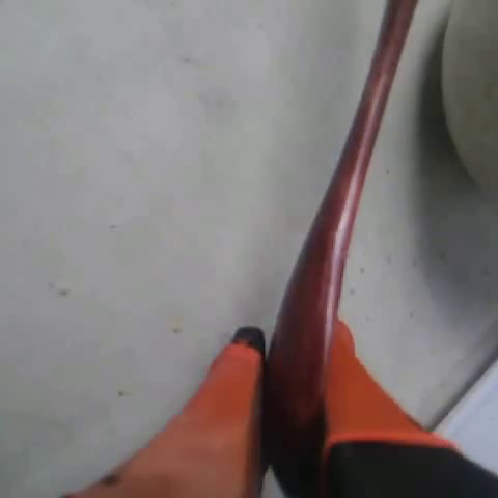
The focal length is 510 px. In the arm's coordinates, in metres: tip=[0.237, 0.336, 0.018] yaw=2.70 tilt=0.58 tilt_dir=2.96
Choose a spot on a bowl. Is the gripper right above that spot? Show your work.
Bowl: pixel (490, 105)
Where the gripper would land: (231, 330)
Error right in the picture ~ 0.061 m
Error up in the picture ~ 0.063 m
Picture right, in the arm's axes = (cos(yaw), sin(yaw)) = (cos(2.70), sin(2.70)) = (-0.904, 0.427)
Picture up, in the arm's axes = (-sin(yaw), cos(yaw)) = (-0.427, -0.904)
Move = error right * picture right + error up * picture up = 0.061 * (-0.904, 0.427) + 0.063 * (-0.427, -0.904) = (-0.082, -0.031) m
New position = tip + move = (0.237, 0.336) + (-0.082, -0.031) = (0.155, 0.305) m
Distance to move = sqrt((-0.082)**2 + (-0.031)**2) = 0.088 m
Lined up (within 0.02 m)? 0.088 >= 0.02, so no
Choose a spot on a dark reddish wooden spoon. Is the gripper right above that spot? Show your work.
Dark reddish wooden spoon: pixel (349, 197)
Where the gripper would land: (231, 330)
Error right in the picture ~ 0.001 m
Error up in the picture ~ 0.045 m
Picture right, in the arm's axes = (cos(yaw), sin(yaw)) = (cos(2.70), sin(2.70)) = (-0.904, 0.427)
Picture up, in the arm's axes = (-sin(yaw), cos(yaw)) = (-0.427, -0.904)
Move = error right * picture right + error up * picture up = 0.001 * (-0.904, 0.427) + 0.045 * (-0.427, -0.904) = (-0.020, -0.040) m
New position = tip + move = (0.237, 0.336) + (-0.020, -0.040) = (0.217, 0.296) m
Distance to move = sqrt((-0.020)**2 + (-0.040)**2) = 0.045 m
Lined up (within 0.02 m)? 0.045 >= 0.02, so no
